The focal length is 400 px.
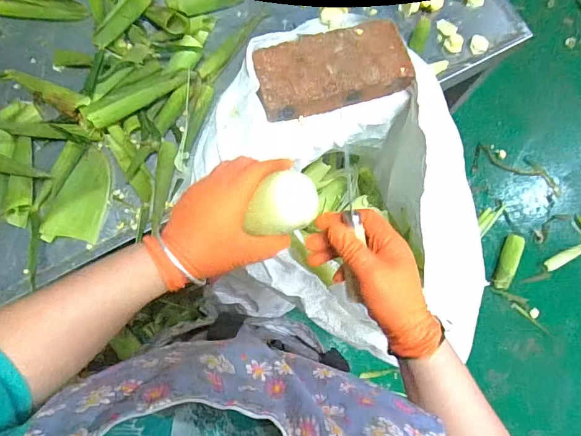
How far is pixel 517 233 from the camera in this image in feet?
4.73

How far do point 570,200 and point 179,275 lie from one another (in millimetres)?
1599

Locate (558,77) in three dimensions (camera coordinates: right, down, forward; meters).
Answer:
(1.023, -0.536, 1.537)

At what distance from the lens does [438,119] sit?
2.079ft

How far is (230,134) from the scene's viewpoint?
0.60 meters

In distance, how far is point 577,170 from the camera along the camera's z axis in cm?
151.1

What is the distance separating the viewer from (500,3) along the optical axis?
702 millimetres

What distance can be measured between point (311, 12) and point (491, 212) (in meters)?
1.12

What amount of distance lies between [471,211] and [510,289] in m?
0.93

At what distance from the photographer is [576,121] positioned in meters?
1.50

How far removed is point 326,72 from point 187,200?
0.32 meters

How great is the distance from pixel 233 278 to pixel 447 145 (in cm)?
46.5

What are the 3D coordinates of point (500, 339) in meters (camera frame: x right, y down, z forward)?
(0.715, 0.413, 1.373)

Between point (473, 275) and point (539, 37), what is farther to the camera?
point (539, 37)

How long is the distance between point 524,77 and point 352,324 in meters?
1.42

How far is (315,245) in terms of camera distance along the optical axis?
16.13 inches

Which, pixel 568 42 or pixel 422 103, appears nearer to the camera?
pixel 422 103

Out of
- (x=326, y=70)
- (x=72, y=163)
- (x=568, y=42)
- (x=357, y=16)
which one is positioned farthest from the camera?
(x=568, y=42)

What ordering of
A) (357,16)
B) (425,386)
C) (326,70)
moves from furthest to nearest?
(357,16) > (326,70) > (425,386)

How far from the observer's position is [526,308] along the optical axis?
1.38 meters

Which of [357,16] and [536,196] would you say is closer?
[357,16]

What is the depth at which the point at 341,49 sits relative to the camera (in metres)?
0.60

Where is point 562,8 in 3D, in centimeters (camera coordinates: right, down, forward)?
(107.9, -83.3, 160.0)
